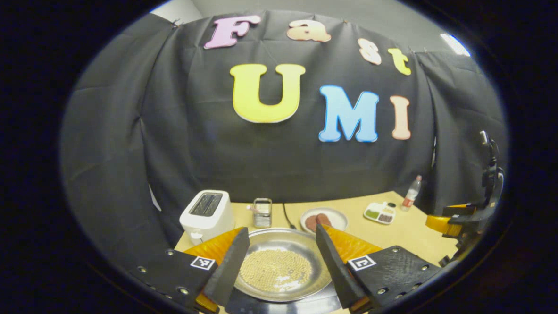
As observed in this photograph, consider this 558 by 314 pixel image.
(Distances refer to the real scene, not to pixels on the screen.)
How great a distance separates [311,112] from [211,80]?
1.742ft

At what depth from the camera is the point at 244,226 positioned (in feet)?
1.904

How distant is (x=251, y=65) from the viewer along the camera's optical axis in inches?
23.28

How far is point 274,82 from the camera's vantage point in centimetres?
62.9

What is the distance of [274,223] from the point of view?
60.9cm

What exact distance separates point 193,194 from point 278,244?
0.615 metres

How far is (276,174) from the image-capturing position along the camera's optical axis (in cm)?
76.1

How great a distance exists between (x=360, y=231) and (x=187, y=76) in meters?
1.202

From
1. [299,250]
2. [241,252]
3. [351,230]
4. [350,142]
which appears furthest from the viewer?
[350,142]

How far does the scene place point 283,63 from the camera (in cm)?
60.0

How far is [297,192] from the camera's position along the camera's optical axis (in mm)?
798

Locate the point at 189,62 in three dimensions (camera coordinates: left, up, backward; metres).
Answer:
(0.493, 0.583, -0.554)

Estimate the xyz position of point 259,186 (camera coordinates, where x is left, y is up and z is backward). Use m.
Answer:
(0.105, -0.175, -0.776)

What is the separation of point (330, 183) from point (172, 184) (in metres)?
0.944

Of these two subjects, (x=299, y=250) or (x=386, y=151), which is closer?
(x=299, y=250)

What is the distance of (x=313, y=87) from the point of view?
644 mm

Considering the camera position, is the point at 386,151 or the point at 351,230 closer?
the point at 351,230

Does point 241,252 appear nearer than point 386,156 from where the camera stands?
Yes

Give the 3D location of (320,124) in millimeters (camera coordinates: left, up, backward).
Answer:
(-199, 180, -698)

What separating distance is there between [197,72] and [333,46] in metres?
0.739

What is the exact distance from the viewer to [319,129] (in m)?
0.704

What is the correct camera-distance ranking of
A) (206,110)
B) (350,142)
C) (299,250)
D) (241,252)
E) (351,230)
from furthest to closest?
(350,142), (206,110), (351,230), (299,250), (241,252)

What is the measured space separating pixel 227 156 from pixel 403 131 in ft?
3.521
